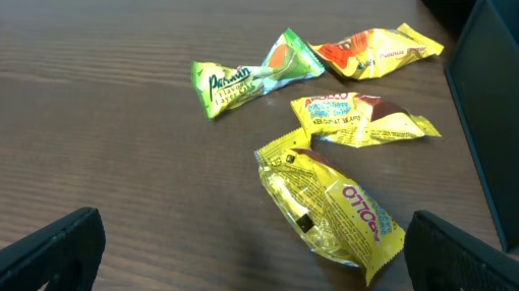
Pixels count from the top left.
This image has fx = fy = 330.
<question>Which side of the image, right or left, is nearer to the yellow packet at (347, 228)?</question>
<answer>right</answer>
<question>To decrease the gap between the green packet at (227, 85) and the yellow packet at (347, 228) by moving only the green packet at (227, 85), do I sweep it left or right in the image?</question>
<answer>right</answer>
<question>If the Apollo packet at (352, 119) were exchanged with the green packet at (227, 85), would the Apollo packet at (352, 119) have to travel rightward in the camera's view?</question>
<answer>no</answer>
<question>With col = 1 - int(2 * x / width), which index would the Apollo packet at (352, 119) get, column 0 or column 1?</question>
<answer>column 0</answer>
